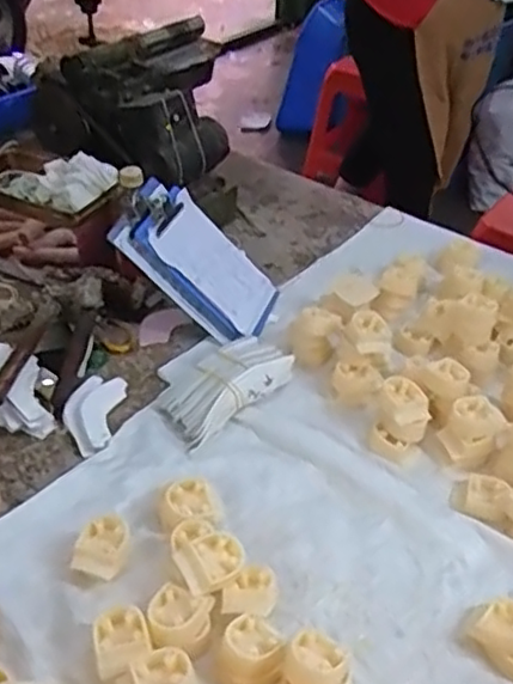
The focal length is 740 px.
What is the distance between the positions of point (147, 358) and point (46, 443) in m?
0.20

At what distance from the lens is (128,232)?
98.4cm

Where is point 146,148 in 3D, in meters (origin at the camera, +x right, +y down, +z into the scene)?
(-0.170, -0.299, 1.145)

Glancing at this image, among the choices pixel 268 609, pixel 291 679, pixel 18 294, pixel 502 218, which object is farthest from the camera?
pixel 502 218

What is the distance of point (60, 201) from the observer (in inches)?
41.57

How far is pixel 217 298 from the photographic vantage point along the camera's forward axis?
1.03m

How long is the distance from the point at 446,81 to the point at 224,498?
1.78 meters

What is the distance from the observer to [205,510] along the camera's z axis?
0.77 meters

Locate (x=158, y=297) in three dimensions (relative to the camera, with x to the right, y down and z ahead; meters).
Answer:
(-0.146, -0.067, 1.095)

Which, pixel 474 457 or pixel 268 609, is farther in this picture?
pixel 474 457

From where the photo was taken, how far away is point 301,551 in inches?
30.14

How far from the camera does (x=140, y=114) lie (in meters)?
1.17

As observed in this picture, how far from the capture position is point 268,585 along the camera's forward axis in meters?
0.70

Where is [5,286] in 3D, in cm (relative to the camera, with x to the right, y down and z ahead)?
(-37.4, -8.3, 109.4)

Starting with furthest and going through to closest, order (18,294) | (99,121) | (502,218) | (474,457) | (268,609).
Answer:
1. (502,218)
2. (99,121)
3. (18,294)
4. (474,457)
5. (268,609)

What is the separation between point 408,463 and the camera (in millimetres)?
886

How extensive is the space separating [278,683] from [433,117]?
191.9cm

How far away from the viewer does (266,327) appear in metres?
1.09

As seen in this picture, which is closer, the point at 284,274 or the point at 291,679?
the point at 291,679

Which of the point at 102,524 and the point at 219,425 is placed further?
the point at 219,425

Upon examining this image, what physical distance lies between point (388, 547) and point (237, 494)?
0.553 feet

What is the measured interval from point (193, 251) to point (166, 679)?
60.1cm

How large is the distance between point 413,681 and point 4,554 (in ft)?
1.32
